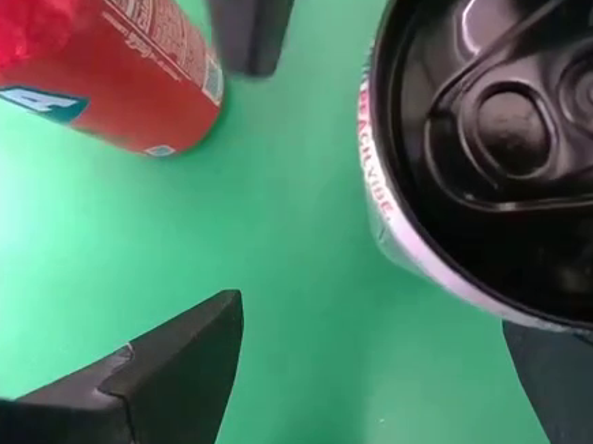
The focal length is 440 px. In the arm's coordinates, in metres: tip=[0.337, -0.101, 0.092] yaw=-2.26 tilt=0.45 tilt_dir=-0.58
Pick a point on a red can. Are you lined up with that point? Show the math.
Red can: pixel (100, 64)
Going straight down, the gripper lands at: (369, 293)
Error right in the image ≈ -0.078 m
Error up in the image ≈ 0.070 m
Image right, in the arm's axes = (cos(yaw), sin(yaw)) = (cos(-2.26), sin(-2.26)) = (-0.636, -0.772)
Image up, in the arm's axes = (-sin(yaw), cos(yaw)) = (0.772, -0.636)
Move = error right × image right + error up × image up = -0.078 × (-0.636, -0.772) + 0.070 × (0.772, -0.636) = (0.104, 0.016) m
Goal = tip + move = (0.337, -0.101) + (0.104, 0.016) = (0.441, -0.085) m
Length of the move = √(0.104² + 0.016²) = 0.105 m
Lined up (within 0.02 m)? 0.105 ≥ 0.02, so no
